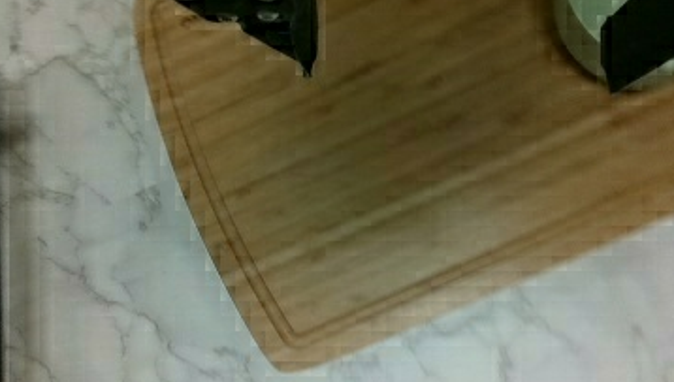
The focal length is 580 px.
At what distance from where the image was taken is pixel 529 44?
38.3 cm

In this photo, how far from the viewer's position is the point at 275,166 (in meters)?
0.395

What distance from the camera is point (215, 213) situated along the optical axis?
0.398 m

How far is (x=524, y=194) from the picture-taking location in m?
0.374

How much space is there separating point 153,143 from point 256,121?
85 mm

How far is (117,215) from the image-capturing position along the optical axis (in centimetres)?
42.5

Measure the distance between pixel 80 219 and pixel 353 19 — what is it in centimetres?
24.4

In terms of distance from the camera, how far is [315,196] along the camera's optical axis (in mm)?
390

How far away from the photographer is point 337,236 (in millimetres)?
385

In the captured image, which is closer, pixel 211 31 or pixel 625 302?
pixel 625 302

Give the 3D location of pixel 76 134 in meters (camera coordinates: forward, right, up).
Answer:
(0.437, -0.195, 0.042)

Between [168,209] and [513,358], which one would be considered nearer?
[513,358]

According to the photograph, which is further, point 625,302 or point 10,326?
point 10,326

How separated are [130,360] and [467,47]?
0.316 metres

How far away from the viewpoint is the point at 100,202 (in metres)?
0.428

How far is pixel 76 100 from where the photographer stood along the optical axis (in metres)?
0.440

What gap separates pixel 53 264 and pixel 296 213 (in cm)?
18.7

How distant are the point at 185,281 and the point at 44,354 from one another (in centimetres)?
11.5

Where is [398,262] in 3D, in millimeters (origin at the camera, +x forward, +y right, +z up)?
(379, 40, -47)

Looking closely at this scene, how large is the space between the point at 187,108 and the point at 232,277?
0.123 metres

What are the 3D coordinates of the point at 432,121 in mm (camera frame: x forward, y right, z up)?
(385, 63, 46)
